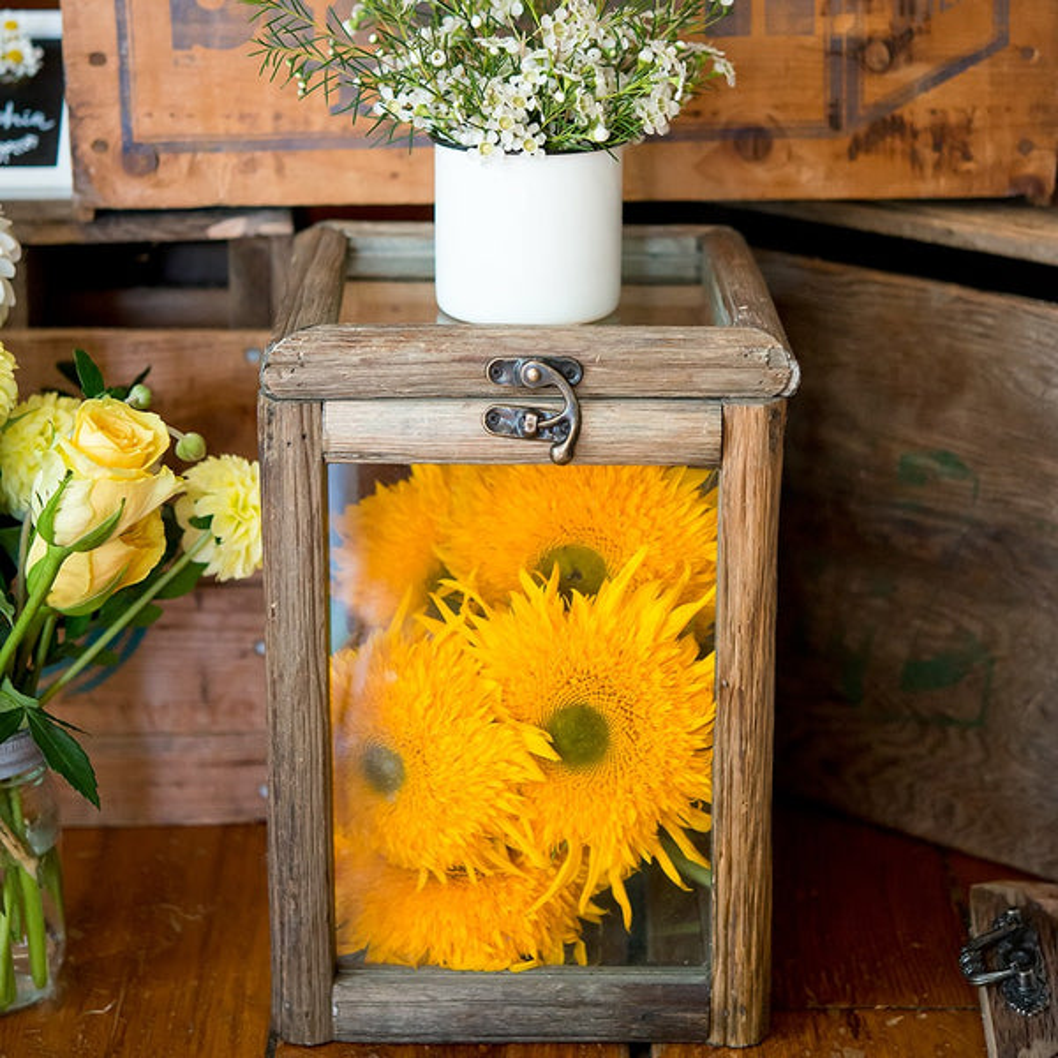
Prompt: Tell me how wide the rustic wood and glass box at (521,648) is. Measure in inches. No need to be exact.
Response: 9 in.

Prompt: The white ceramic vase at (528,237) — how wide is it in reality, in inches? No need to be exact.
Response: 3 in.

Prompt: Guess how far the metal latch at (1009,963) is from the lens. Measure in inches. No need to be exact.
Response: 46 in.

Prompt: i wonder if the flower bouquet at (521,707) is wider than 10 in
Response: Nope.

